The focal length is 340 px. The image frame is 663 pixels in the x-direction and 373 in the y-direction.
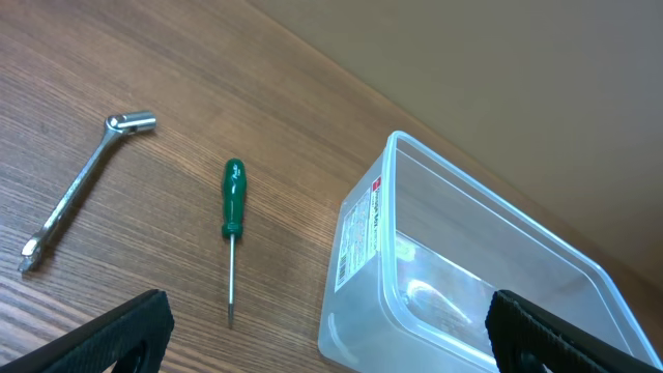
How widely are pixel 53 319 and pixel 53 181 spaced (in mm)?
89

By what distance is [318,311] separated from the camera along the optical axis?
26.0 cm

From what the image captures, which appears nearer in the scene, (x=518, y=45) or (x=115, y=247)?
(x=115, y=247)

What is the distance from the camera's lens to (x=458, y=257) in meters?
0.387

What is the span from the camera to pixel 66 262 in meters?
0.190

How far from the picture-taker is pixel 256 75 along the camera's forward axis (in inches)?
16.37

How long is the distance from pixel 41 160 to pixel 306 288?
201 mm

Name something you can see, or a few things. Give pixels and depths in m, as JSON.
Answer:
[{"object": "metal socket wrench", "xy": [79, 185], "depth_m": 0.208}, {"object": "green-handled screwdriver", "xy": [232, 225], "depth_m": 0.250}]

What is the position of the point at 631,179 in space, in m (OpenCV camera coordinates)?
(0.575, -0.015, 0.639)

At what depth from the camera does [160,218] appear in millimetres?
236

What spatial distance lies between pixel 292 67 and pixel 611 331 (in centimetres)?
48.2

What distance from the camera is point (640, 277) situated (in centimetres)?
79.5

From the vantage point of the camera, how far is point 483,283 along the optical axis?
402mm

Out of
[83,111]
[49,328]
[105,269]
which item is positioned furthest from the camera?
[83,111]

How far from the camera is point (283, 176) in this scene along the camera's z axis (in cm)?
33.2

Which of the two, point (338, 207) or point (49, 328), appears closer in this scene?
point (49, 328)

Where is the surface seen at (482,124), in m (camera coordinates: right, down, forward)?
(0.276, -0.115, 0.615)

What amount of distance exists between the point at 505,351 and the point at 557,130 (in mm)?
641
